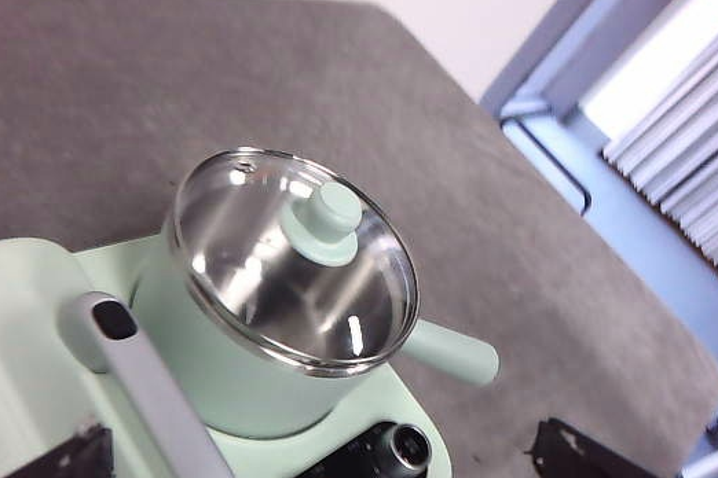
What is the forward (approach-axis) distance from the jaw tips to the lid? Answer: Close to 0.21 m.
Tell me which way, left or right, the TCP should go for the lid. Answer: Left, as far as I can tell.
